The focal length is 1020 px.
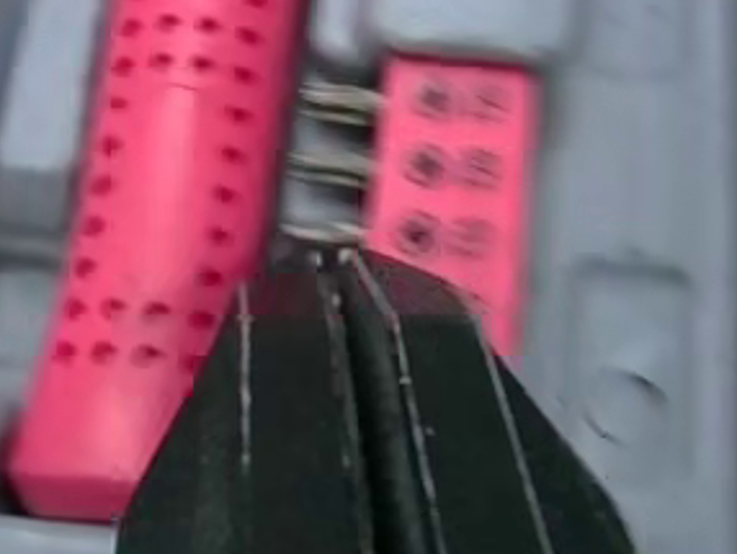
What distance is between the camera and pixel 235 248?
10.6 cm

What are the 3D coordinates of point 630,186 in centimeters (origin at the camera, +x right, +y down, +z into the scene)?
(3.0, -1.1, 12.1)

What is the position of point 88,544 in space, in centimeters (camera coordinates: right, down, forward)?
(-2.6, 2.5, 9.1)

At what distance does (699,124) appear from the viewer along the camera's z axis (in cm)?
12.2

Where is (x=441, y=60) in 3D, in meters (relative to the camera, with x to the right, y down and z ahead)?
(0.008, -0.024, 0.111)

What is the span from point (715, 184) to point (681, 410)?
2.7 cm

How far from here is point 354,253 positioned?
10.0 centimetres

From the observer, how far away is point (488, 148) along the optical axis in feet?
0.353

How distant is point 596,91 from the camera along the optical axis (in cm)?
12.3

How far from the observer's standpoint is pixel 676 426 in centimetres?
11.8

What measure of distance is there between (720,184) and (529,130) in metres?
0.027

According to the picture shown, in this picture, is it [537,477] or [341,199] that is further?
[341,199]

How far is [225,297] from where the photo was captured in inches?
4.12

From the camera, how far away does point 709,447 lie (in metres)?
0.116

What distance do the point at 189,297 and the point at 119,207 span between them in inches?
0.50

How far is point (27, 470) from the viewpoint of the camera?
0.096 meters

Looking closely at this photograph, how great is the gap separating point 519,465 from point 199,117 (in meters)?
0.058

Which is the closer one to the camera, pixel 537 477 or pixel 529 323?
pixel 537 477

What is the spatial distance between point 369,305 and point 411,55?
3.4 cm

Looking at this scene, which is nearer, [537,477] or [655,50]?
[537,477]

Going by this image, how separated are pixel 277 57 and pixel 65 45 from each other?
2.8cm
